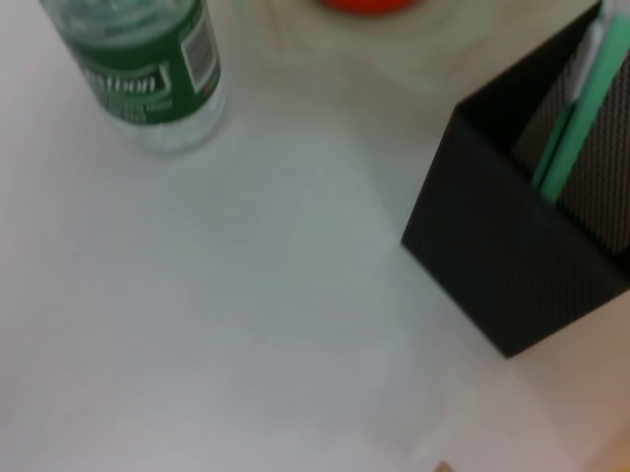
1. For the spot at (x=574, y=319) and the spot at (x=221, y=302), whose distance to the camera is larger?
The spot at (x=221, y=302)
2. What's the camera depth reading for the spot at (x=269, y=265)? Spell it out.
Eleven inches
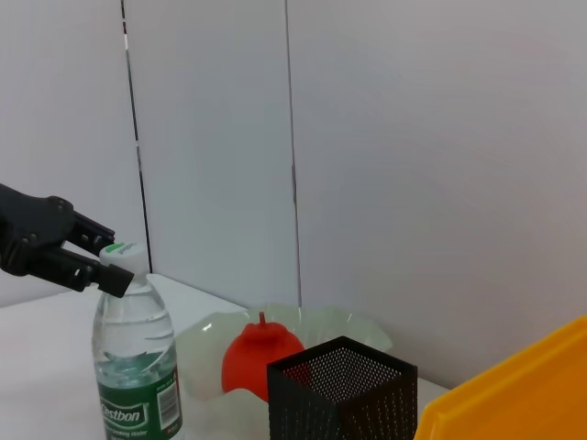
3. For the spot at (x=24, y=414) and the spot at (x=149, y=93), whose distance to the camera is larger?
The spot at (x=149, y=93)
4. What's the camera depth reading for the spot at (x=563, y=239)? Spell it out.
Eighteen inches
